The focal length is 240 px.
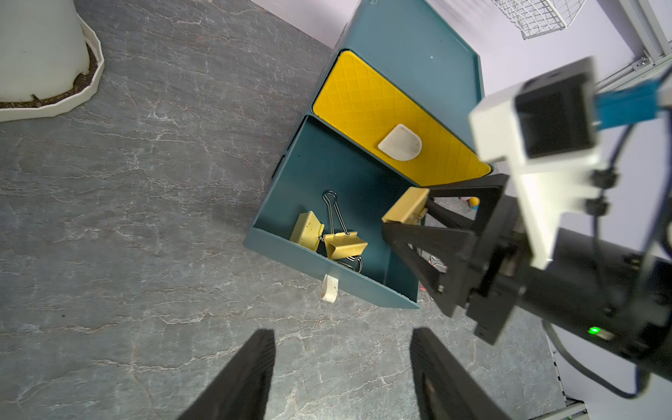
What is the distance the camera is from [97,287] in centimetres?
22.8

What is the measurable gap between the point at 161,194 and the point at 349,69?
0.834 ft

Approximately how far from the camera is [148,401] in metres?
0.220

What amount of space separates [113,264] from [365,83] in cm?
29.7

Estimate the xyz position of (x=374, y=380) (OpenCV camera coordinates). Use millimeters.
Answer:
(51, 229, 333)

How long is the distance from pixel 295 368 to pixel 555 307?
0.884 feet

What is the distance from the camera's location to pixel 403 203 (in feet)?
0.688

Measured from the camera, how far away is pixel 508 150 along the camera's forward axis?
0.118m

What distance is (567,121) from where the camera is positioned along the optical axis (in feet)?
0.334

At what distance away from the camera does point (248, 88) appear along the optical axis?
0.394m

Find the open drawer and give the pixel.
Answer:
[327,156]

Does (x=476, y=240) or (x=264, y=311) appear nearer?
(x=476, y=240)

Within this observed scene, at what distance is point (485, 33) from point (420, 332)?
70.1cm

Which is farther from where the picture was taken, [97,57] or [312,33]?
[312,33]

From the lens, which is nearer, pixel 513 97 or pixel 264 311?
pixel 513 97

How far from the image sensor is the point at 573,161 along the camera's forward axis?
0.345 feet

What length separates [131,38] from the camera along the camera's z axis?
325mm

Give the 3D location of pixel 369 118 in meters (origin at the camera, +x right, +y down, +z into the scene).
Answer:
(0.029, -0.078, 0.223)
